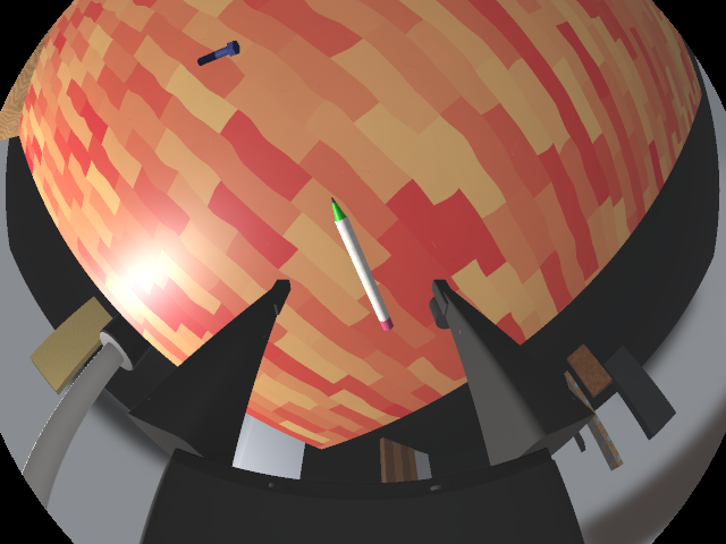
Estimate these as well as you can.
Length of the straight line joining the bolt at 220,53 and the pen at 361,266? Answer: 210 mm
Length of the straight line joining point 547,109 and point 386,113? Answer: 144 mm
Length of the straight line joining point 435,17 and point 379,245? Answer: 196 mm
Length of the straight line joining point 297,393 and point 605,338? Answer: 2539 mm
